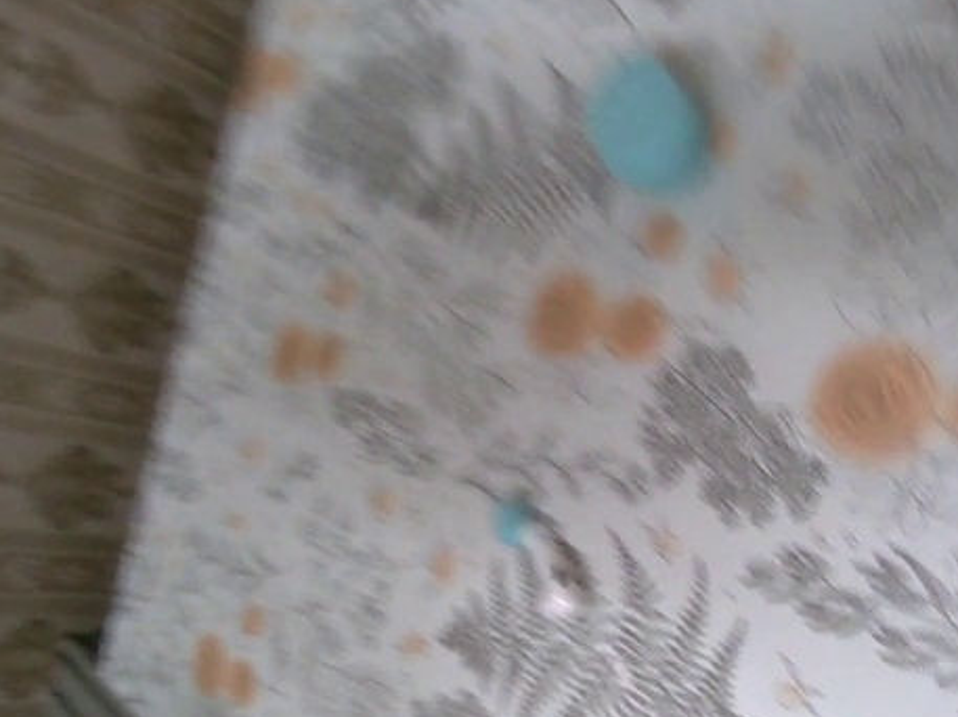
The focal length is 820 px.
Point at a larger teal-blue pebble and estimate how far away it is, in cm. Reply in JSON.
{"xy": [648, 122], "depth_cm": 32.1}
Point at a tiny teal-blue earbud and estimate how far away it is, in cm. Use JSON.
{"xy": [514, 523], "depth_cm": 35.8}
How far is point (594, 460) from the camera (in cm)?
34.7
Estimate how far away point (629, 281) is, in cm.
34.8
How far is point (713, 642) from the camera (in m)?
0.30
